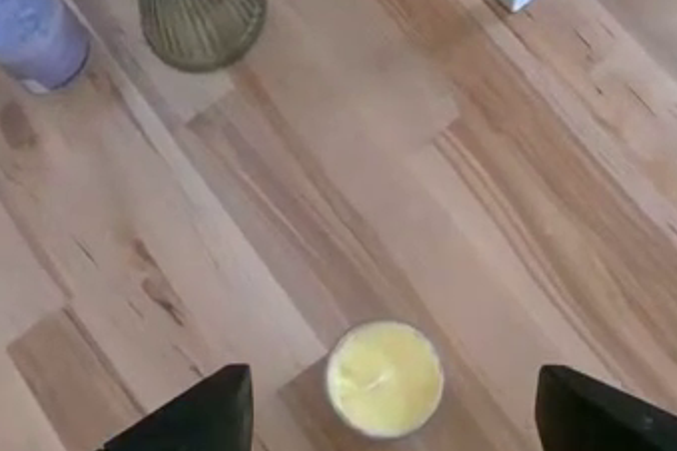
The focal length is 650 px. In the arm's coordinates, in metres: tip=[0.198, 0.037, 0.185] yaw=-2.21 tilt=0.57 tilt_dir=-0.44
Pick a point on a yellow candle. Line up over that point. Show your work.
Yellow candle: pixel (384, 376)
Spot straight below the gripper: (424, 403)
Offset right in the picture ~ -0.016 m
Offset up in the picture ~ 0.012 m
Picture right, in the arm's axes = (cos(yaw), sin(yaw)) = (cos(-2.21), sin(-2.21)) = (-0.597, -0.803)
Picture up, in the arm's axes = (-sin(yaw), cos(yaw)) = (0.803, -0.597)
Move = offset right * picture right + offset up * picture up = -0.016 * (-0.597, -0.803) + 0.012 * (0.803, -0.597) = (0.019, 0.006) m
Goal = tip + move = (0.198, 0.037) + (0.019, 0.006) = (0.217, 0.043) m
Length of the move = sqrt(0.019**2 + 0.006**2) = 0.01992 m
Lined up to begin with (within 0.02 m)? 0.01992 < 0.02, so yes
